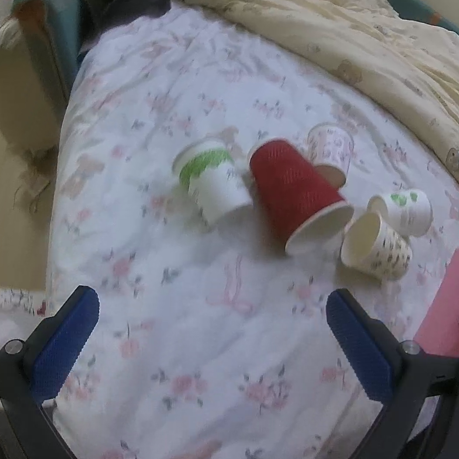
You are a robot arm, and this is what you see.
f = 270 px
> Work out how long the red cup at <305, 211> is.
133mm
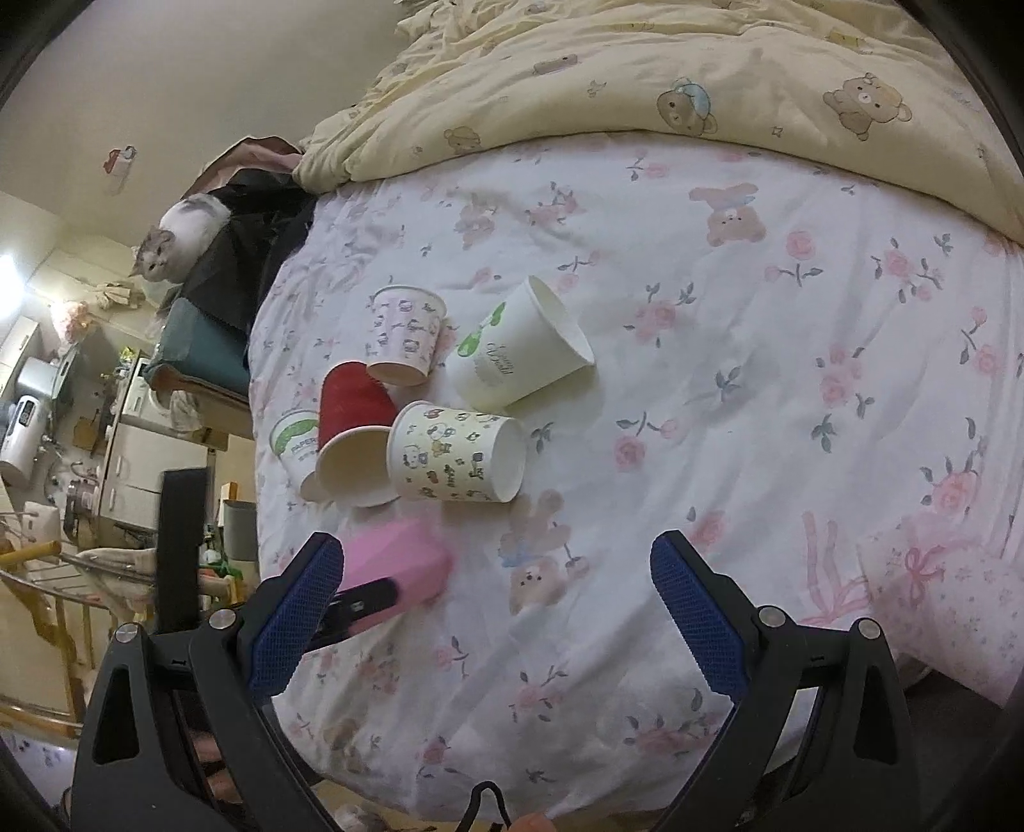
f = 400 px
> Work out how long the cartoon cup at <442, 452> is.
88mm
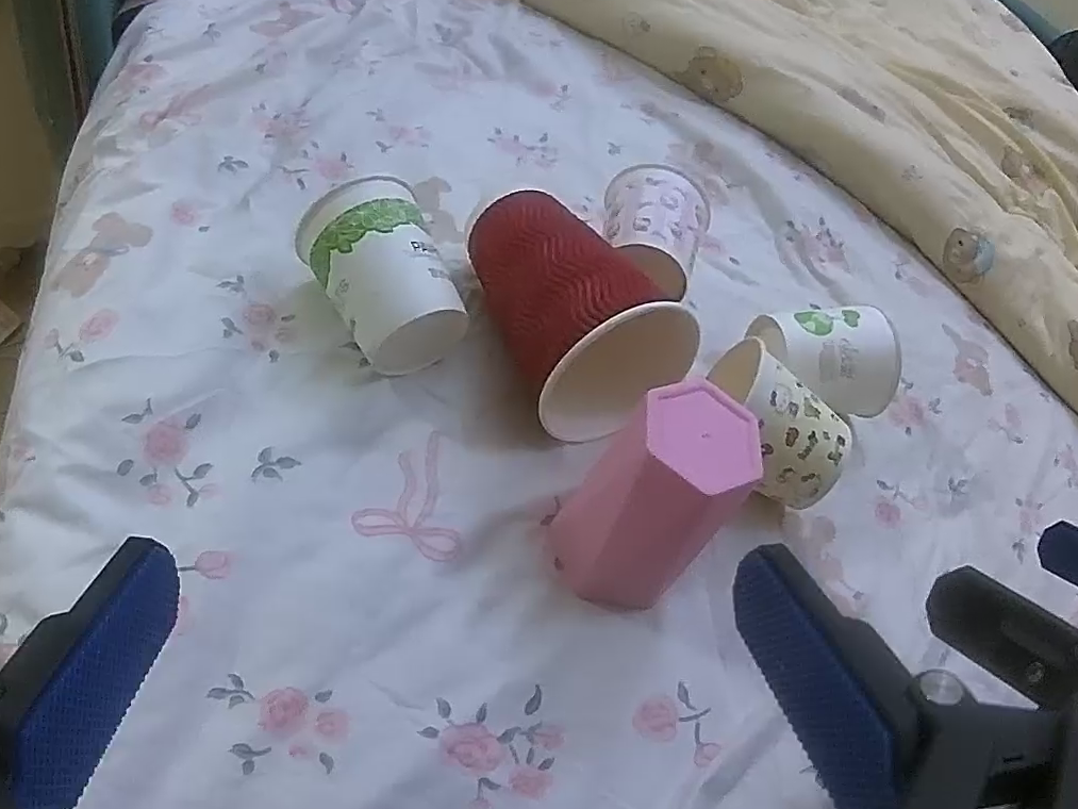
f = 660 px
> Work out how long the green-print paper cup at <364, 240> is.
98mm
